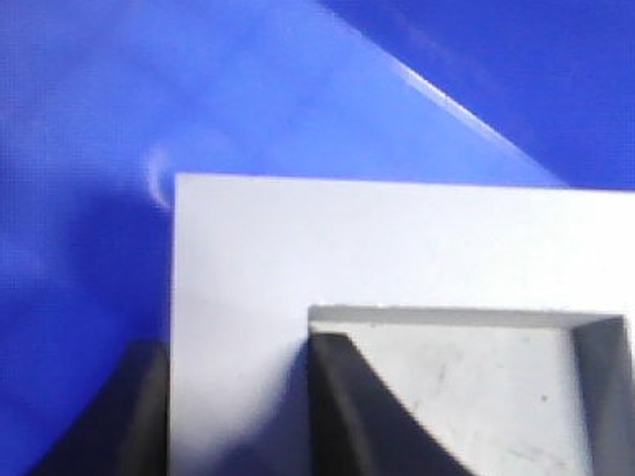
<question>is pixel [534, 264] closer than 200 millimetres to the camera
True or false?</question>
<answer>True</answer>
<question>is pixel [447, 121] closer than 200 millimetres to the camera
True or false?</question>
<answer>False</answer>
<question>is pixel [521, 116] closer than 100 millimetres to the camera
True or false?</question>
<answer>False</answer>
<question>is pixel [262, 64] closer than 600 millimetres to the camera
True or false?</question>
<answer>True</answer>
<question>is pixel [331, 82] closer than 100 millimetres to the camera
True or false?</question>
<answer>False</answer>
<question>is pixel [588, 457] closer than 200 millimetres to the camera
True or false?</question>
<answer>True</answer>
